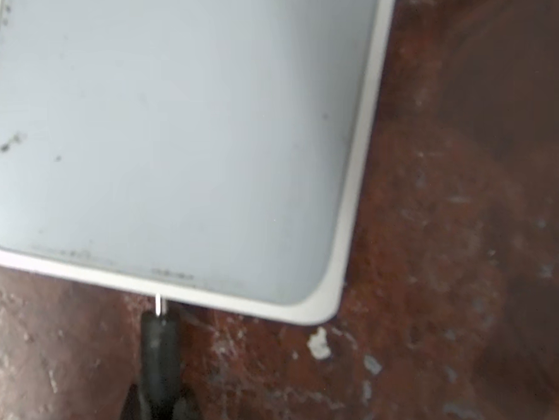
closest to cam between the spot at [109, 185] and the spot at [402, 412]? the spot at [109, 185]
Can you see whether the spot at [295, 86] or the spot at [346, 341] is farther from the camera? the spot at [346, 341]
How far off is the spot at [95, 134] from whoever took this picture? 0.077m
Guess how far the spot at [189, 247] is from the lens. 0.082m
